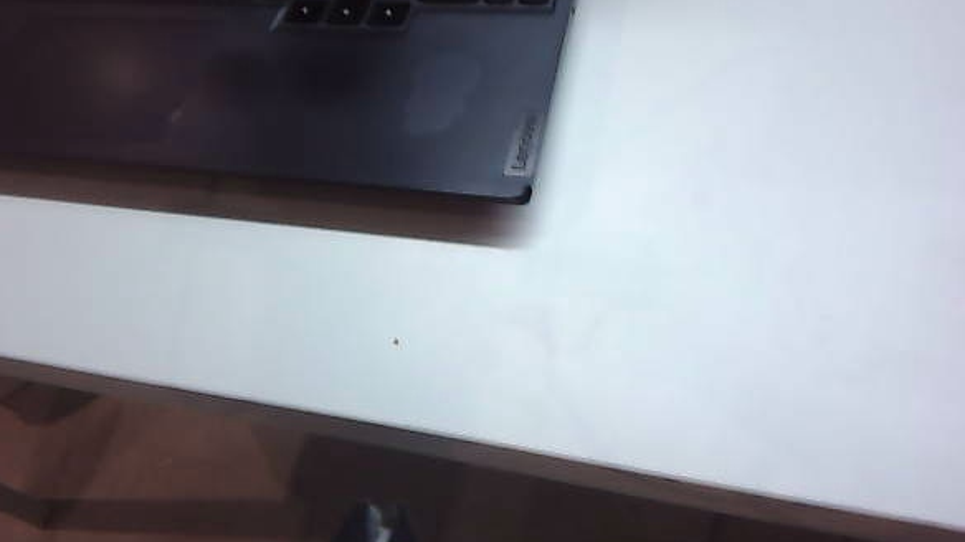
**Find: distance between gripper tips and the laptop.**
Approx. 0.301 metres

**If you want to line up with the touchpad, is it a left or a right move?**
Left

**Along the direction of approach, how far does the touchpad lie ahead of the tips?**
Approx. 0.269 metres

